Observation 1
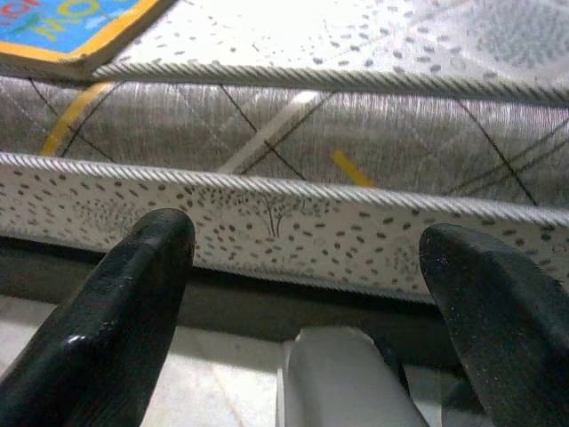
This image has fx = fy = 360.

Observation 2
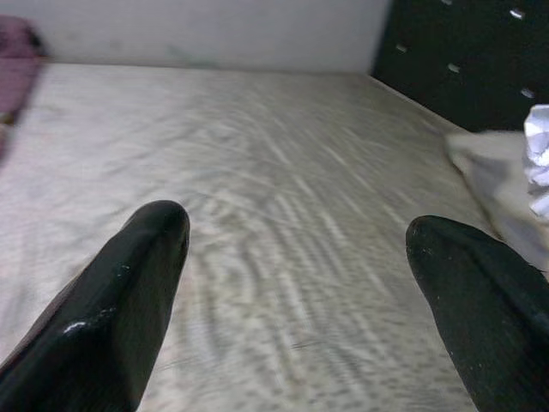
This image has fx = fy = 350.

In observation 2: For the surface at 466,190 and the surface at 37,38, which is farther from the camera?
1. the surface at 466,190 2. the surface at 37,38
2
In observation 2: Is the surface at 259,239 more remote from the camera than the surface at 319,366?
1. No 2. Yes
2
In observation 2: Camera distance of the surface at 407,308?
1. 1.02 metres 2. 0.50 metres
2
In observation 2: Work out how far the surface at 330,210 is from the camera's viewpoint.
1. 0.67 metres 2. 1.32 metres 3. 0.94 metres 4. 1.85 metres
1
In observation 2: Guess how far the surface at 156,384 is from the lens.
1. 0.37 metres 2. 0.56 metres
1
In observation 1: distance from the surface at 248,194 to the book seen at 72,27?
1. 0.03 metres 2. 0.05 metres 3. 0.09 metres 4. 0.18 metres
4
